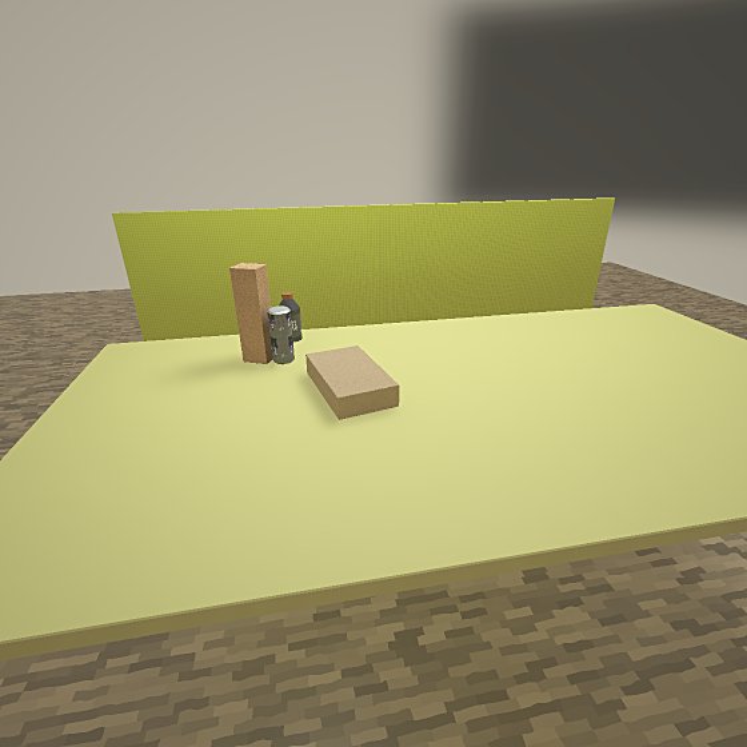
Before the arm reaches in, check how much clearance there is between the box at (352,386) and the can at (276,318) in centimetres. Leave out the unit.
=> 7.3
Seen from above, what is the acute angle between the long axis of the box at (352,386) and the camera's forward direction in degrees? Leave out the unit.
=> 23
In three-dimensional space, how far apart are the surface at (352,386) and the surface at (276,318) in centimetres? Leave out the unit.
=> 28.7
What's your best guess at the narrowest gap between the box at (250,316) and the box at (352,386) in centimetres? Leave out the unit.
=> 11.7
